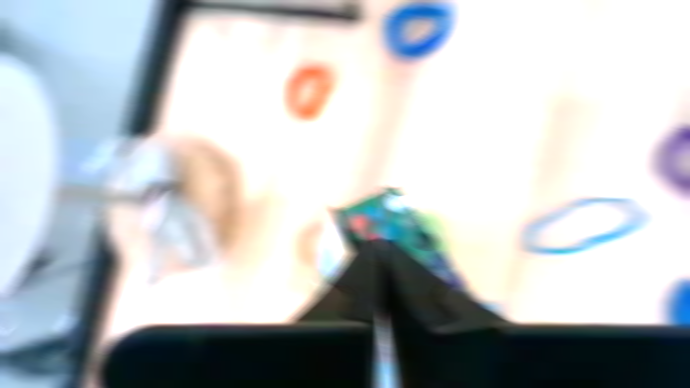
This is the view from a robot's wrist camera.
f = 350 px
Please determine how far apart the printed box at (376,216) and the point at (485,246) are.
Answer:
about 17.8 cm
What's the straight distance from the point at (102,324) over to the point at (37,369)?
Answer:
about 6.7 cm
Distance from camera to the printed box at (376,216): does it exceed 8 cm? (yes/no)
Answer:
yes
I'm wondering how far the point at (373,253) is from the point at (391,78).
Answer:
about 24.8 cm
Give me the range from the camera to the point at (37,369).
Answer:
about 36.2 cm
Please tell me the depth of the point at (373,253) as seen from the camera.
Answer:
about 9.4 cm
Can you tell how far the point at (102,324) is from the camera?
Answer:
about 38.7 cm
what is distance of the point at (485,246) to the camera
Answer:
about 27.2 cm
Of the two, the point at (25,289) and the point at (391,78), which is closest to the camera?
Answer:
the point at (391,78)
